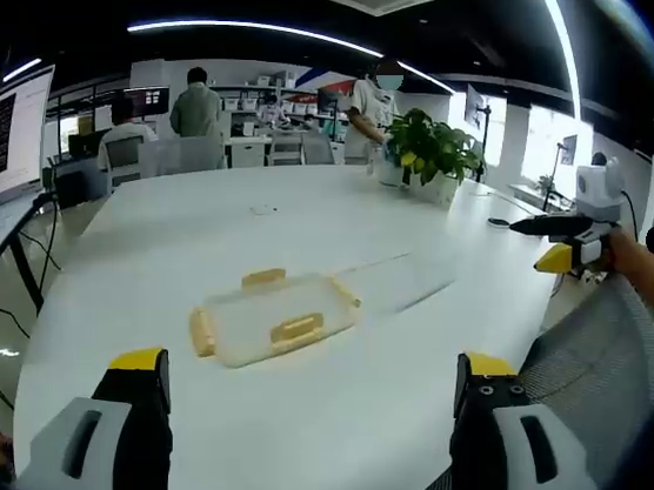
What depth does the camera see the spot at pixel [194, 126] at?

Depth: 1.956m.

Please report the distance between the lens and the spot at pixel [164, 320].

0.244m from the camera.

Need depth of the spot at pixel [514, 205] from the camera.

Somewhere near 1.203m.

